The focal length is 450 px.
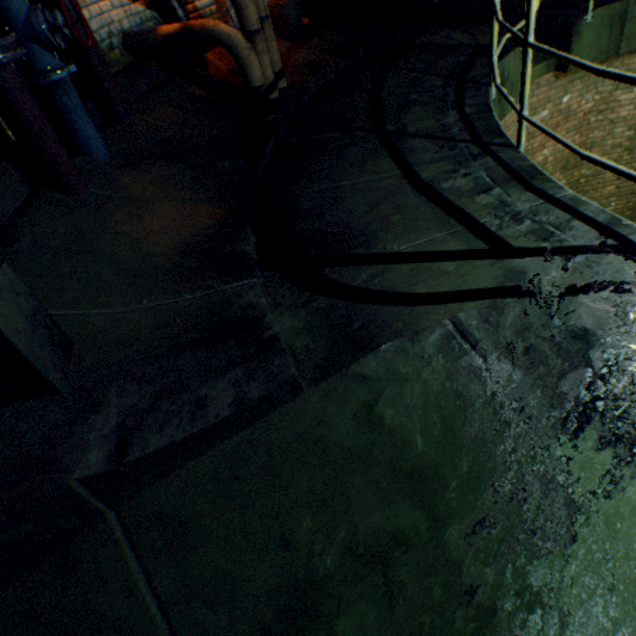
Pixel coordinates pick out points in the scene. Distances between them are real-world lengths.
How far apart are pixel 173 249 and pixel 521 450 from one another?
7.24ft

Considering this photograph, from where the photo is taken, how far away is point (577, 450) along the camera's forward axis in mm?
1788

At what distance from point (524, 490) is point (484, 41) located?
671cm

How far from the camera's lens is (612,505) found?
1587mm

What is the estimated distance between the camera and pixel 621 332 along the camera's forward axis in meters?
1.90

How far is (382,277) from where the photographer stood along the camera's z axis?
2425 mm

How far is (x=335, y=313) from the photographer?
2.31 meters

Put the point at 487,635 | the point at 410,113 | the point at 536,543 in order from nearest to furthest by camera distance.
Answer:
the point at 487,635 < the point at 536,543 < the point at 410,113

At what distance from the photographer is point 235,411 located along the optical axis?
1.84m

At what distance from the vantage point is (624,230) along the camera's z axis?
2.26 meters

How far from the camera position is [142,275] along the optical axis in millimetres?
2638

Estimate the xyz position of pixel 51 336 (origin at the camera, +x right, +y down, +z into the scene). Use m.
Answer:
(-1.10, 0.07, 2.00)

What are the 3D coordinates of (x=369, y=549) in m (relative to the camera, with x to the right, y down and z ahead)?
(0.18, 0.77, 1.55)

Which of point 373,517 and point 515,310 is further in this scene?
point 515,310

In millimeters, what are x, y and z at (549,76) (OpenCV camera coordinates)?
(3349, -3486, 6025)

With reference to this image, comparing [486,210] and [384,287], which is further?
[486,210]

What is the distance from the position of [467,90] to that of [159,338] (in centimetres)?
375

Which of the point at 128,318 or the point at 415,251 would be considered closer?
the point at 128,318

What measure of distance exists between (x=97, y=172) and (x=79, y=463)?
249 centimetres

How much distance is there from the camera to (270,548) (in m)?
1.62

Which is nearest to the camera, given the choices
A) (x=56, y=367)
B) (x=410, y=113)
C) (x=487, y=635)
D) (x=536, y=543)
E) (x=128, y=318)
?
(x=487, y=635)

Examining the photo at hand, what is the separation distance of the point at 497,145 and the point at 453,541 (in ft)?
9.19

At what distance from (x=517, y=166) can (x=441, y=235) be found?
946mm
